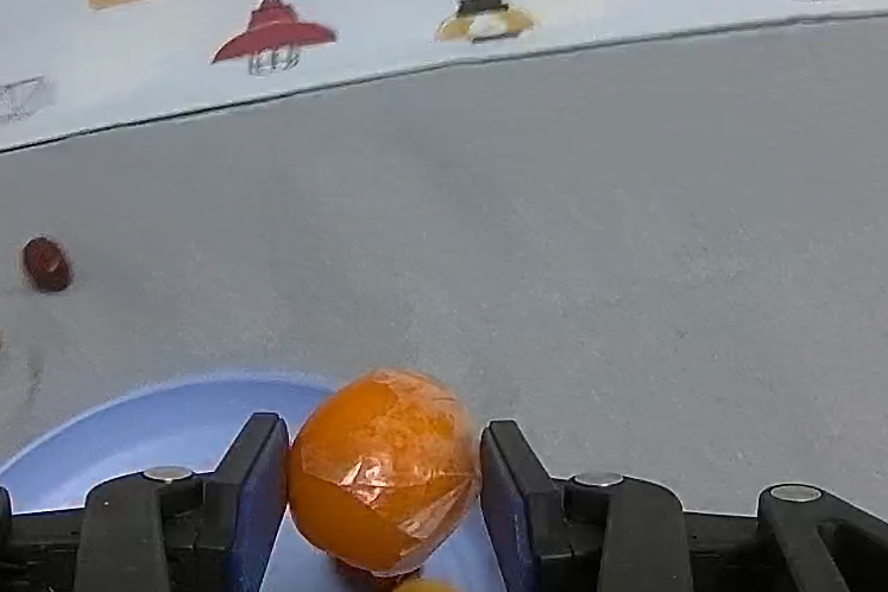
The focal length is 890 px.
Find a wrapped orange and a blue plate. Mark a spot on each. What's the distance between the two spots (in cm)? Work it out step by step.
Wrapped orange: at (384, 466), depth ≈ 13.5 cm
Blue plate: at (144, 426), depth ≈ 31.1 cm
Gap in the image plane ≈ 9.5 cm
Depth gap = 31.1 − 13.5 = 17.6 cm
Total distance = √(gap in the image plane² + depth gap²) = √(9.5² + 17.6²) = 20.0 cm
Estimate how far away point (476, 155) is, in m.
0.447
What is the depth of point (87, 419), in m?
0.306
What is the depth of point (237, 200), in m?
0.450
